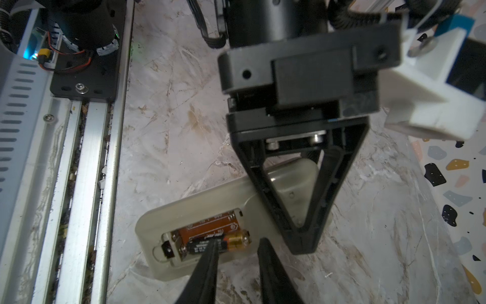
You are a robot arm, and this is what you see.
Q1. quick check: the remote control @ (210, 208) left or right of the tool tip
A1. Left!

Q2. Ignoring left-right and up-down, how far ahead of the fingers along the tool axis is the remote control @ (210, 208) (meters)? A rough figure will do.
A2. 0.02m forward.

